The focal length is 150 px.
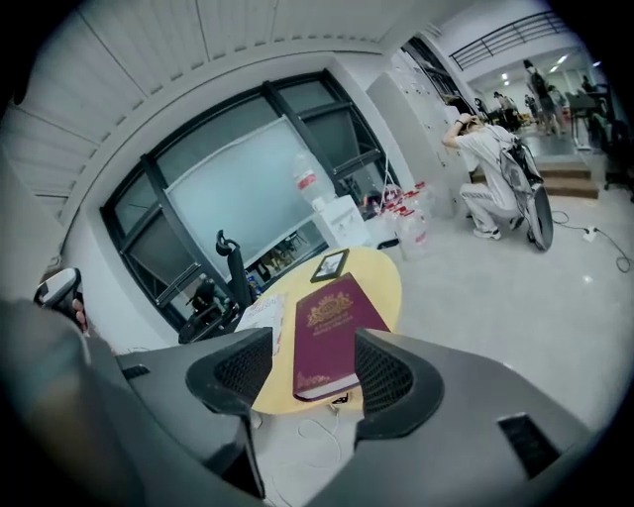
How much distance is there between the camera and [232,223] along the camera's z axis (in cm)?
146.9

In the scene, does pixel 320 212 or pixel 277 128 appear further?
pixel 277 128

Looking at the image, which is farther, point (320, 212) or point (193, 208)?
point (193, 208)

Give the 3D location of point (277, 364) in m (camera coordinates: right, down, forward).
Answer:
(-0.081, 0.238, 0.281)

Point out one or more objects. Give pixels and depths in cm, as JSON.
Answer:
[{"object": "flag-print cover", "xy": [263, 311], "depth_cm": 45.6}, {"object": "dark red book", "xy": [326, 337], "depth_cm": 22.6}]

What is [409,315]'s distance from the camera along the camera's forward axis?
2.854 ft

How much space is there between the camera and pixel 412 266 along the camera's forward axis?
1.178 metres

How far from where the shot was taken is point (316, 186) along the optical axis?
3.494ft

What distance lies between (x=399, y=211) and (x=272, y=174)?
1.343 metres

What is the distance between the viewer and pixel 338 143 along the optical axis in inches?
67.06

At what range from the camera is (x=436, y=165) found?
1.220 meters

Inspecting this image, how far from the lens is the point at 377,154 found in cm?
170.3

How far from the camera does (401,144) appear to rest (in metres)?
1.393

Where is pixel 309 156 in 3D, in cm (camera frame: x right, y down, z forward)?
(-4.1, -75.3, 101.9)

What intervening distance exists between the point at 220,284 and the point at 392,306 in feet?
5.455

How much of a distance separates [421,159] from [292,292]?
194.8cm

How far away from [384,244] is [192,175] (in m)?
2.177

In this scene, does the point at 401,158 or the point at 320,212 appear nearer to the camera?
the point at 320,212
